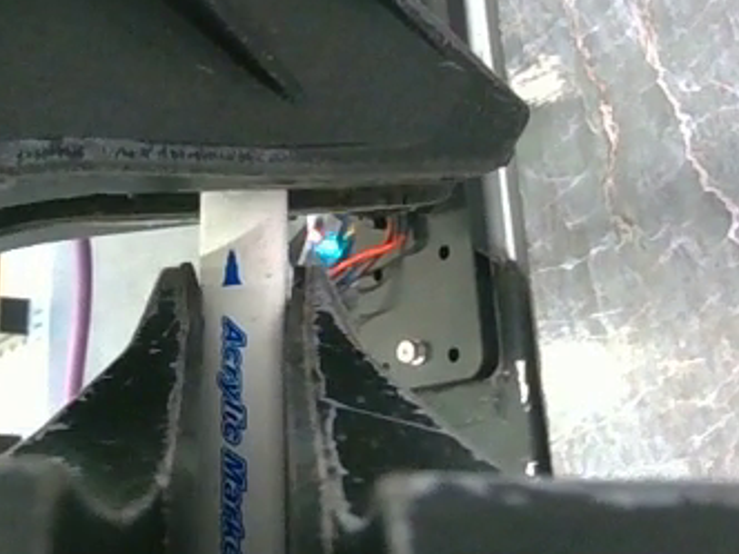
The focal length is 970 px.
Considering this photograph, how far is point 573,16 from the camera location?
0.356 m

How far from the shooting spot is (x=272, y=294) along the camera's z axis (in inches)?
4.86

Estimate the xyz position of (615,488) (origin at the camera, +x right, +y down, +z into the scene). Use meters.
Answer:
(0.009, 0.007, 0.036)

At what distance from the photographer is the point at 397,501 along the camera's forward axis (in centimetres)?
3.5

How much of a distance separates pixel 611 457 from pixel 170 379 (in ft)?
0.836

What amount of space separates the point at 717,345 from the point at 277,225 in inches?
8.28

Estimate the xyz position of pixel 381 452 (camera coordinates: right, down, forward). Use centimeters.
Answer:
(0.1, 1.4, 8.1)

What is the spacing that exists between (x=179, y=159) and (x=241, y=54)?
0.017 metres

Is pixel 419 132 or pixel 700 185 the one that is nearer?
pixel 419 132

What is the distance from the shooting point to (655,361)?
31.8 cm

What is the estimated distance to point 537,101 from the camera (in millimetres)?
367

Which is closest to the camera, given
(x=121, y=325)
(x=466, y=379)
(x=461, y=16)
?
(x=466, y=379)

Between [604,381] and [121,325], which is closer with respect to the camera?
[604,381]

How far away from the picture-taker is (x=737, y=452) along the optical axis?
0.966 feet

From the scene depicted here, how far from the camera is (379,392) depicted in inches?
3.79

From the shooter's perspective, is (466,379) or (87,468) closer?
(87,468)

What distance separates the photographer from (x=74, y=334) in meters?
0.670

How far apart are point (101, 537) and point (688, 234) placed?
296 millimetres

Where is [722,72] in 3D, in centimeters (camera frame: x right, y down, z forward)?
(10.9, -6.5, 30.8)

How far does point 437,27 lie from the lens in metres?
0.137

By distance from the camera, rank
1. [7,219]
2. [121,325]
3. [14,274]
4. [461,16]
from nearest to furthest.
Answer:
[7,219]
[461,16]
[121,325]
[14,274]

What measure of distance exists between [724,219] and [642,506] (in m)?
0.286

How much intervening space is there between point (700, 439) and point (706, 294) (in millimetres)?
43
